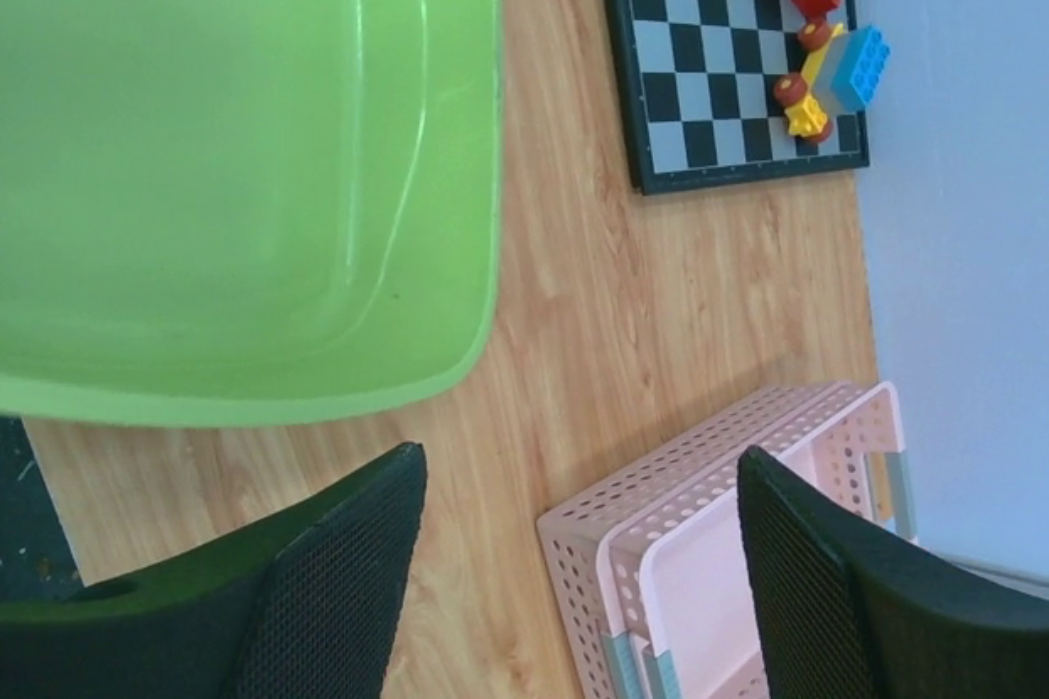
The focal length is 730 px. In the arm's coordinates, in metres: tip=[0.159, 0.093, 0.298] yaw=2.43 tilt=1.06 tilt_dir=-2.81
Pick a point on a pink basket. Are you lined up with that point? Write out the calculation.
Pink basket: at (641, 539)
Spot straight below the gripper: (214, 397)
Gap right in the image ≈ 0.196 m
Gap up in the image ≈ -0.083 m
Image right, in the arm's axes = (cos(yaw), sin(yaw)) = (cos(2.43), sin(2.43)) = (-0.757, 0.653)
Image up, in the arm's axes = (-sin(yaw), cos(yaw)) = (-0.653, -0.757)
Move = gap right · image right + gap up · image up = 0.196 · (-0.757, 0.653) + (-0.083) · (-0.653, -0.757) = (-0.094, 0.191) m
Target = tip + move = (0.159, 0.093) + (-0.094, 0.191) = (0.065, 0.284) m
Distance to move = √((-0.094)² + 0.191²) = 0.213 m
Lined up (within 0.02 m)? 0.213 ≥ 0.02, so no
